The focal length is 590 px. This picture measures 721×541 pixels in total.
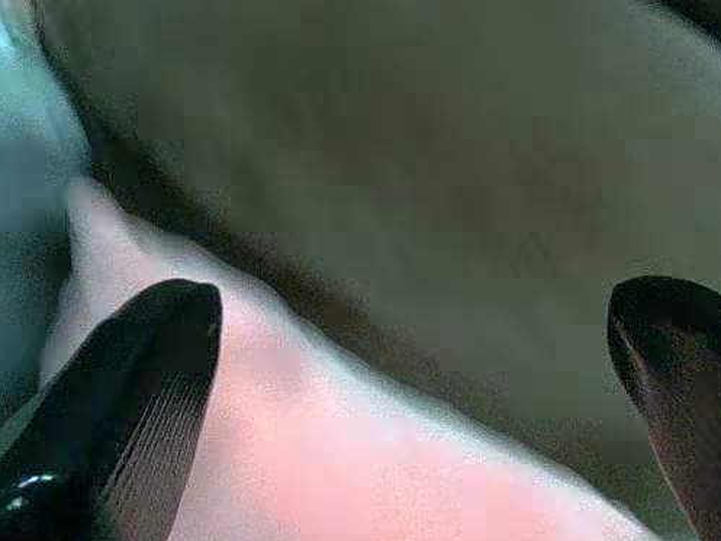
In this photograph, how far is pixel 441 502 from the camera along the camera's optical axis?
23.2cm

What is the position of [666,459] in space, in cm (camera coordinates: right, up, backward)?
(4.6, -2.8, -9.0)

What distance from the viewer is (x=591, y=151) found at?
0.30 meters

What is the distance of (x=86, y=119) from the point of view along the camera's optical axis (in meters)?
0.32

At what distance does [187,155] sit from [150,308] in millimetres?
228

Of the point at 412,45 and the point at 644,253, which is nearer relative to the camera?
the point at 644,253

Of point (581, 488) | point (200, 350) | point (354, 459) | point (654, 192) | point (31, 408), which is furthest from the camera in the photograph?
point (654, 192)

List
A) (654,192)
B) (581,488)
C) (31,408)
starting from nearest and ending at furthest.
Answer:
(31,408)
(581,488)
(654,192)

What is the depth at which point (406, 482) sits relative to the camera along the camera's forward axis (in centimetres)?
23.2

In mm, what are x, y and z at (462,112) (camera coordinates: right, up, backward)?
(51, 80, -297)

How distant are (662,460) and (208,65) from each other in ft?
0.91

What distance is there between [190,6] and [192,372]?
285 millimetres

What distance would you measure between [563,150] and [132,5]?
9.61 inches

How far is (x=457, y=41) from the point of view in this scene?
32.6cm

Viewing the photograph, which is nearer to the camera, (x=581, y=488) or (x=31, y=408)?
(x=31, y=408)

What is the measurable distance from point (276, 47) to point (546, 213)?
0.525ft

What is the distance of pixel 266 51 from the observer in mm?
303

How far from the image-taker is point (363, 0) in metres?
0.33

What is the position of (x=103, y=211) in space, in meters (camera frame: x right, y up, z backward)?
(-0.115, 0.027, -0.268)

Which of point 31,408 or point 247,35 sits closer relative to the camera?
point 31,408

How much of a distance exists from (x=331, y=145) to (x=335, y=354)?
0.10m

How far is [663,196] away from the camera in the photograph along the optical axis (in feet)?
0.98

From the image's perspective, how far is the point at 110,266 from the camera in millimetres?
252
